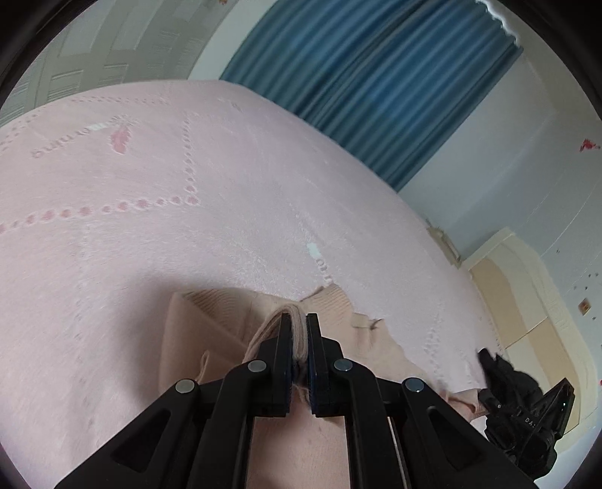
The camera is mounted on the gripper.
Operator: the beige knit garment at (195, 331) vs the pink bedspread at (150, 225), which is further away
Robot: the pink bedspread
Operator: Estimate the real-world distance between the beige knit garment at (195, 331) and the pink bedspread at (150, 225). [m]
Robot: 0.131 metres
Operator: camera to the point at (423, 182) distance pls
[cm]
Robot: 183.8 centimetres
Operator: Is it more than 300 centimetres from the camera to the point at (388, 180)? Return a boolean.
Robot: false
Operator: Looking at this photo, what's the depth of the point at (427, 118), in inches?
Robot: 57.8 inches
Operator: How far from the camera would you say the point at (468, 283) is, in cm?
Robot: 124.9 centimetres
